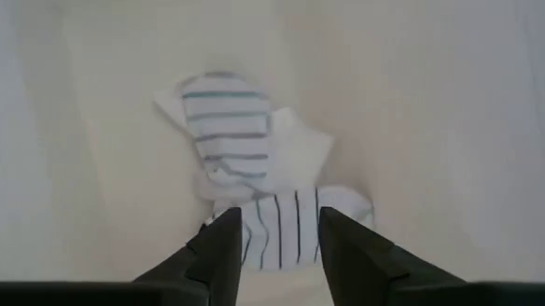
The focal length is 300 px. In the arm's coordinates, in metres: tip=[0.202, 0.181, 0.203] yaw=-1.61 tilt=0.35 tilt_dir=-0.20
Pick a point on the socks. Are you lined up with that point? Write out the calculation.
Socks: pixel (251, 177)
Spot straight below the gripper: (248, 184)
Offset right in the image ≈ 0.003 m
Offset up in the image ≈ 0.007 m
Image right, in the arm's axes = (cos(yaw), sin(yaw)) = (cos(-1.61), sin(-1.61)) = (-0.039, -0.999)
Image up, in the arm's axes = (-sin(yaw), cos(yaw)) = (0.999, -0.039)
Move = offset right · image right + offset up · image up = 0.003 · (-0.039, -0.999) + 0.007 · (0.999, -0.039) = (0.007, -0.003) m
New position = tip + move = (0.202, 0.181) + (0.007, -0.003) = (0.209, 0.178) m
Distance to move = √(0.007² + (-0.003)²) = 0.008 m
Lined up (within 0.02 m)? 0.008 < 0.02, so yes
